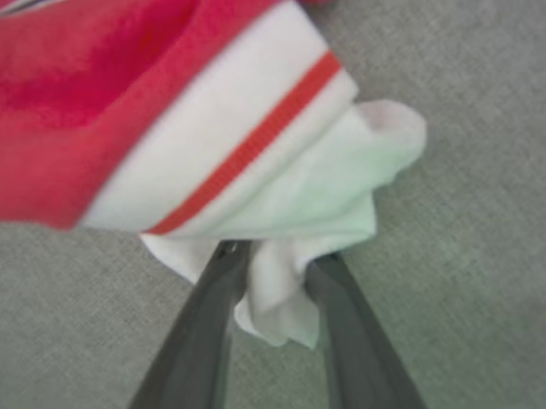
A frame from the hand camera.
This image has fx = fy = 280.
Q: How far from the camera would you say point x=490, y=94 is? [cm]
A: 8.9
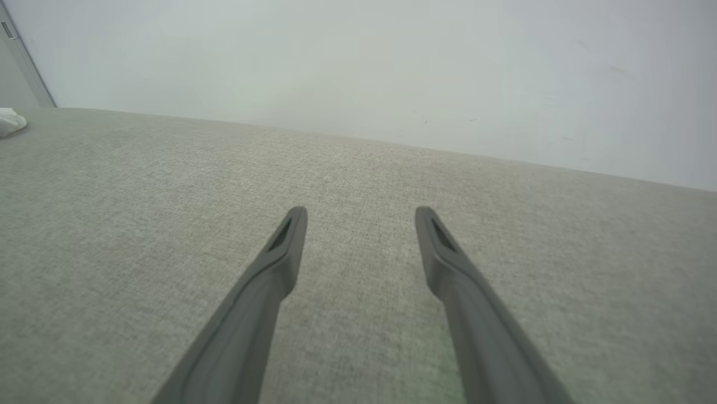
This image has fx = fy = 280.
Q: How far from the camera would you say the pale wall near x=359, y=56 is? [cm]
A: 42.2
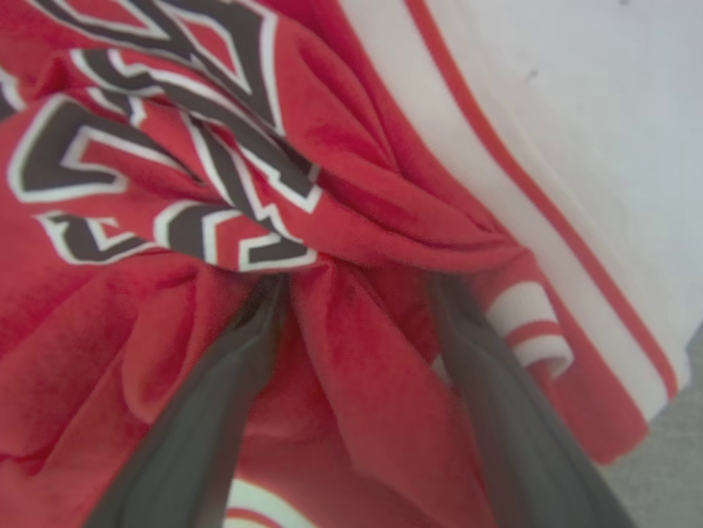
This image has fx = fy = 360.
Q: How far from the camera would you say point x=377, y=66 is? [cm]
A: 8.4
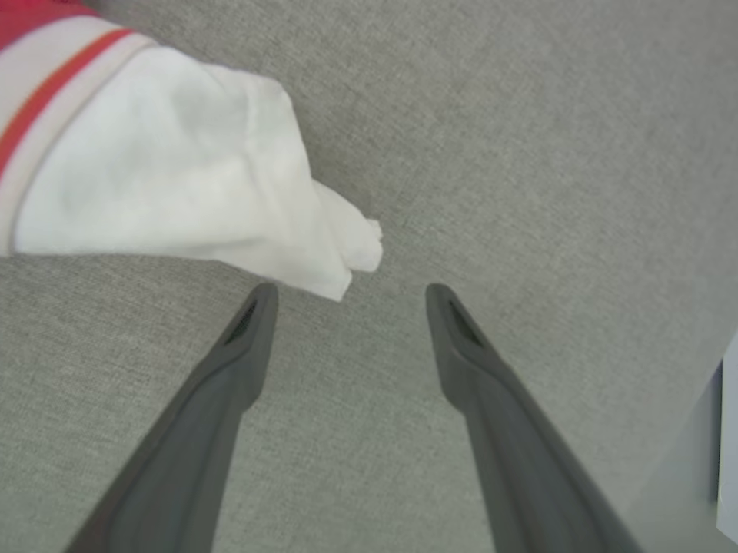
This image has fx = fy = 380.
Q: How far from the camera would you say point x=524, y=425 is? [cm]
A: 6.9
